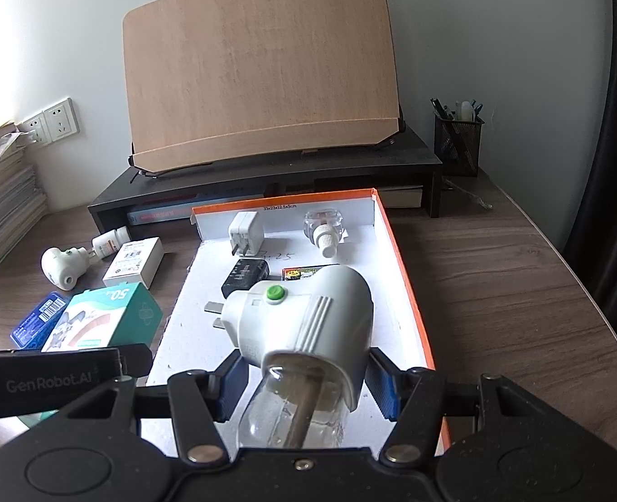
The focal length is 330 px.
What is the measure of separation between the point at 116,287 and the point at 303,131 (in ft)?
1.048

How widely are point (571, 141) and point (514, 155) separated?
0.526ft

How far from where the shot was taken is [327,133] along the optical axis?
424mm

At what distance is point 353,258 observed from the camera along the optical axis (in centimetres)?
36.9

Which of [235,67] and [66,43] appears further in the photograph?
[66,43]

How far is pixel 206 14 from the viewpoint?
0.379 meters

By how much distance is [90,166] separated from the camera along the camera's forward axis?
612 mm

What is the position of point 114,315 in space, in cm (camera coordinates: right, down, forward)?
(-11.0, 3.5, 16.6)

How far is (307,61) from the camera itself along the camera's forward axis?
40.3 cm

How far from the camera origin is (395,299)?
0.985ft

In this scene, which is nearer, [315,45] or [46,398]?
[46,398]

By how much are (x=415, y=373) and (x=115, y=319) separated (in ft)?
0.513

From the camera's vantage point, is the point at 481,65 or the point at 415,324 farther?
the point at 481,65

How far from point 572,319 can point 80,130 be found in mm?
868

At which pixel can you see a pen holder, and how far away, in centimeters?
(459, 143), 49.8 centimeters

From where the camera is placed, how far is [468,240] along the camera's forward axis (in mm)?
376

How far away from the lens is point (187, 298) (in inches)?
13.60

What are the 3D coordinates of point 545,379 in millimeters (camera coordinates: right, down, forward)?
(196, 102, 212)
